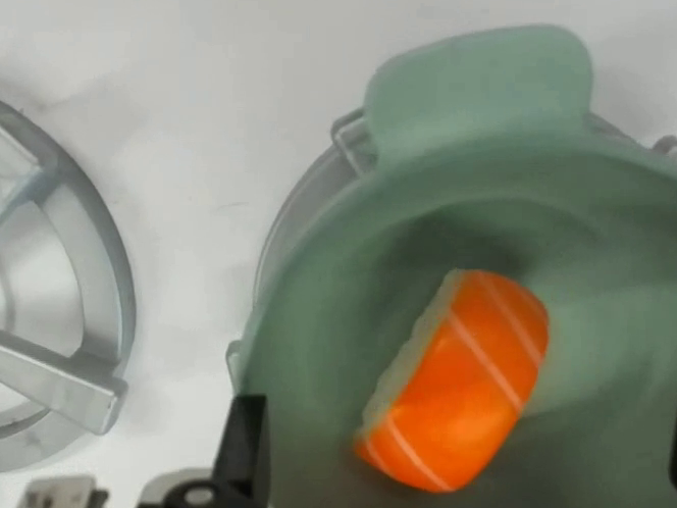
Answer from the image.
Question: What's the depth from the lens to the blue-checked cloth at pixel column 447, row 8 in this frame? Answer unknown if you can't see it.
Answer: unknown

